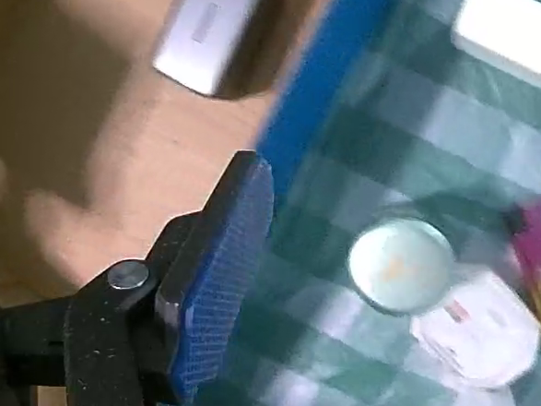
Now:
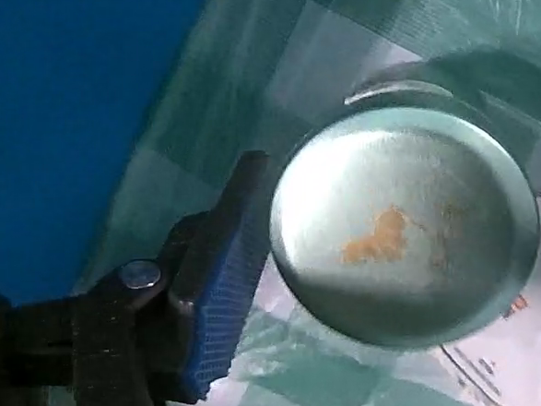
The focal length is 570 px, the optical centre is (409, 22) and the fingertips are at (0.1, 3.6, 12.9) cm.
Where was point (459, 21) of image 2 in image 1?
[427, 178]
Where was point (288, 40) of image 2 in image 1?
[340, 190]
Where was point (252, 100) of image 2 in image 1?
[324, 222]
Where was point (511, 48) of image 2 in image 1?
[454, 190]
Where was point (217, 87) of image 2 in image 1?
[304, 216]
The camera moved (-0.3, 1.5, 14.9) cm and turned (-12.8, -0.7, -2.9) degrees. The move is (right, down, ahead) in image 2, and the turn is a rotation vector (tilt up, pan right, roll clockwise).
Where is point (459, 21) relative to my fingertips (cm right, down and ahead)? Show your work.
In image 1: (427, 178)
Lens distortion: too large to triangulate
Depth by eye ≈ 14.4 cm
Right of the camera = (x - centre x) · depth / focal length = (459 - 409) · 14.4 / 570 = 1.3 cm
Down from the camera = (y - centre y) · depth / focal length = (21 - 22) · 14.4 / 570 = 0.0 cm
Offset = (right, down, depth) - fingertips = (1.3, 0.0, 14.4) - (0.1, 3.6, 12.9) = (1.2, -3.6, 1.5) cm
Would the fingertips close on that exact spot? no
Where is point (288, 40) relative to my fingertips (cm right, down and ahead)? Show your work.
In image 1: (340, 190)
Lens distortion: too large to triangulate
Depth by eye ≈ 14.6 cm
Right of the camera = (x - centre x) · depth / focal length = (288 - 409) · 14.6 / 570 = -3.1 cm
Down from the camera = (y - centre y) · depth / focal length = (40 - 22) · 14.6 / 570 = 0.5 cm
Offset = (right, down, depth) - fingertips = (-3.1, 0.5, 14.6) - (0.1, 3.6, 12.9) = (-3.2, -3.1, 1.7) cm
Would the fingertips close on that exact spot? no
